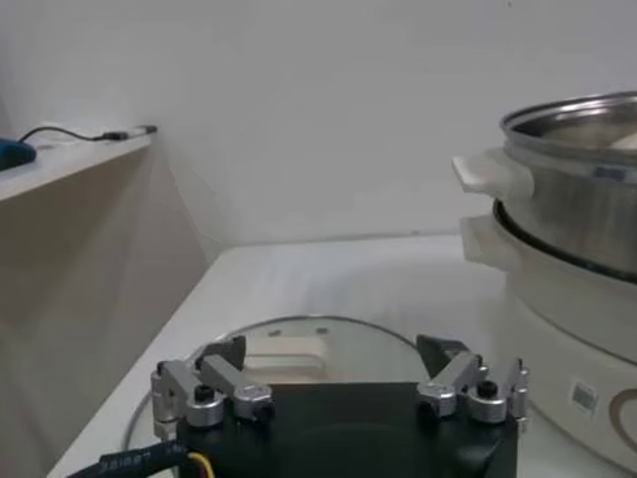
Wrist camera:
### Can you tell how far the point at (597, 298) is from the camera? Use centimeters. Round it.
25 centimeters

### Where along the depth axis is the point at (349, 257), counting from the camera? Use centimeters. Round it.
66 centimeters

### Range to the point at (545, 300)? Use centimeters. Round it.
30 centimeters

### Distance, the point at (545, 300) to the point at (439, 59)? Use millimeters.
428 millimeters

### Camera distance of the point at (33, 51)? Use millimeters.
662 millimeters

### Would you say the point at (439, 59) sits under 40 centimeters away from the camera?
No

